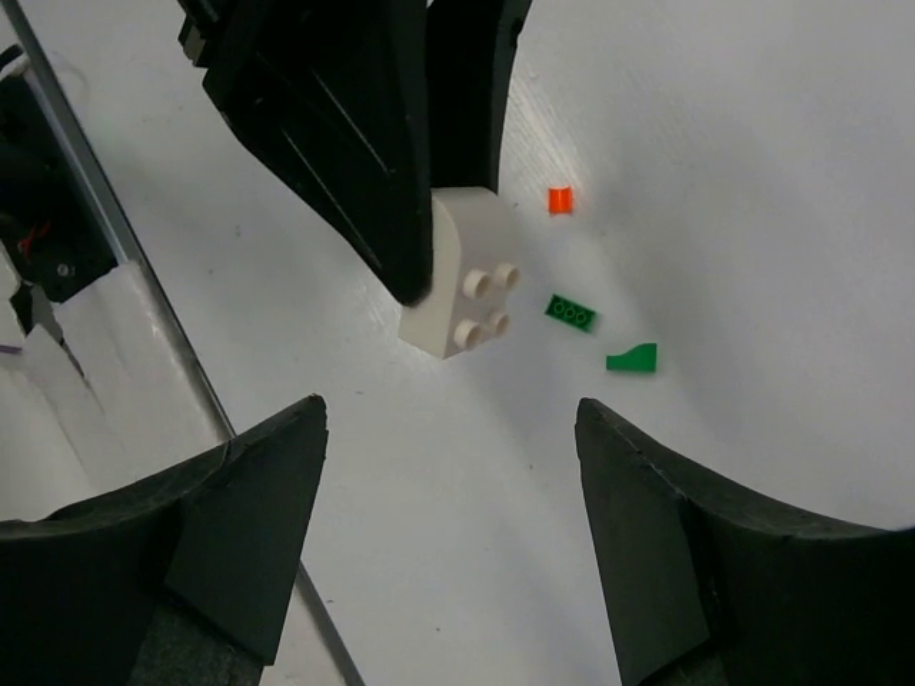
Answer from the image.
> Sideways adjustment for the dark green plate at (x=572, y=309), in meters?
0.073 meters right.
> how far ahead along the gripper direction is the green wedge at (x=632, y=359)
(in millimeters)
146 millimeters.
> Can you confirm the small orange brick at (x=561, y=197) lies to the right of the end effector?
Yes.
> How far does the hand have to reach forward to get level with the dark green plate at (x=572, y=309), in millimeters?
177 millimeters.
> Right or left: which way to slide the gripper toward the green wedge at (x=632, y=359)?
Right.
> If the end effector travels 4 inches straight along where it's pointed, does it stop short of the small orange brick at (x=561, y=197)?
Yes.
